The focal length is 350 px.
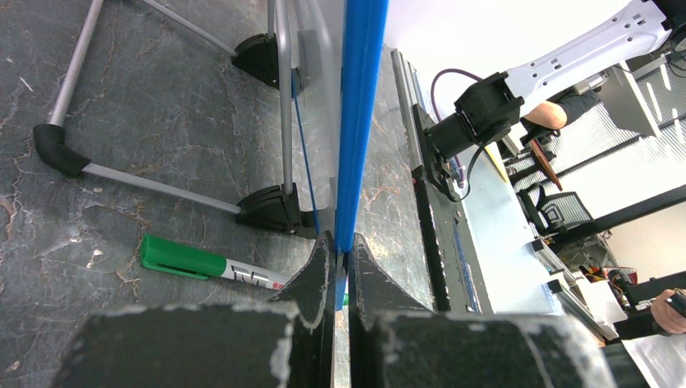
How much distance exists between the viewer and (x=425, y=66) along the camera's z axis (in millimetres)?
831

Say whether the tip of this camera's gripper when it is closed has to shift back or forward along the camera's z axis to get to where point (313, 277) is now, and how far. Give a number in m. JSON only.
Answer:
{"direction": "back", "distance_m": 0.056}

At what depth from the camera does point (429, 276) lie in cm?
38.6

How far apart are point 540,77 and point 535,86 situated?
1.5 centimetres

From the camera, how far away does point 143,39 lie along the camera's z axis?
0.753ft

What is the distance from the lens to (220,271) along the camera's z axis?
0.605 feet

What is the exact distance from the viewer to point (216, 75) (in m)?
0.27

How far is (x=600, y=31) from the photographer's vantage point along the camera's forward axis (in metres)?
0.47

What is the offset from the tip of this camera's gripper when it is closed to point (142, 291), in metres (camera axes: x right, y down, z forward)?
(-0.092, 0.026, 0.010)

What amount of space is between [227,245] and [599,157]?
4961 mm

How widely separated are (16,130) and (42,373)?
102 mm

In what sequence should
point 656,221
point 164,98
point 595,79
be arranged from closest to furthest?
point 164,98 < point 595,79 < point 656,221

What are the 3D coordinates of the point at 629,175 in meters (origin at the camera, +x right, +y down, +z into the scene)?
(3.173, -0.225, 3.919)

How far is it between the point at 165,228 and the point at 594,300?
1078 mm

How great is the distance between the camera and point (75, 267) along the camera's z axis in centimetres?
14.4

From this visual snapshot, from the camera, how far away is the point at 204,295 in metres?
0.18

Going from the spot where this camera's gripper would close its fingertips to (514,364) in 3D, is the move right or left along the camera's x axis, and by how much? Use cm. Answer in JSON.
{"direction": "right", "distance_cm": 1.7}

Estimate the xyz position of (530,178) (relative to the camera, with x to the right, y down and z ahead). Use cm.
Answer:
(193.6, -18.7, 372.3)

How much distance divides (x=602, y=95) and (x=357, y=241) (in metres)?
1.27

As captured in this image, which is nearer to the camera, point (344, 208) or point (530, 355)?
point (530, 355)

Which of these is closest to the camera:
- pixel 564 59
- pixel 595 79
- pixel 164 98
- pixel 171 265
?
pixel 171 265

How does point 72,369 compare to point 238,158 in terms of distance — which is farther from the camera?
point 238,158

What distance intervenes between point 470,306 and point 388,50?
1.797 ft

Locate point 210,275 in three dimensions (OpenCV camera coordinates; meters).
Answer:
(-0.072, 0.042, 0.182)

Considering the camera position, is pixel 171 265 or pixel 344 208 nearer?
pixel 344 208

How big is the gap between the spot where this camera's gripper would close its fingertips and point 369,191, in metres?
0.22

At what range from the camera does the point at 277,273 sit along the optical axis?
212 millimetres
